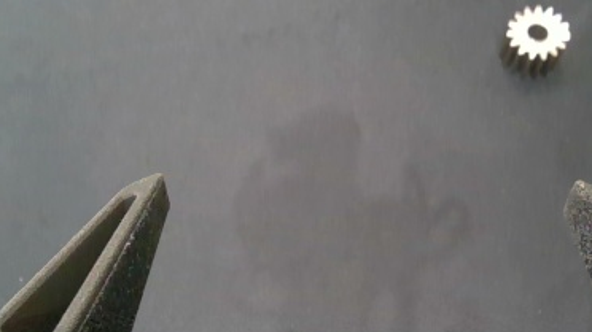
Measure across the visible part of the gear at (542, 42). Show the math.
Physical size ≈ 4.1 cm
Edge pixels: (506, 32), (564, 48)
Size in the image = √((564 − 506)² + (48 − 32)²) = 60 px
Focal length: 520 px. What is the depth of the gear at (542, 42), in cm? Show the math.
Distance from the camera = focal length × physical size / size in the image = 520 × 4.1 / 60 = 35.5 cm
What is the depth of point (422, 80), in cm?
39.2
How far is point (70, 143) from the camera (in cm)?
40.2
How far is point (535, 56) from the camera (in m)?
0.361
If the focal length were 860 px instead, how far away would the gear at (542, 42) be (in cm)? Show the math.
Distance from the camera = focal length × physical size / size in the image = 860 × 4.1 / 60 = 58.8 cm
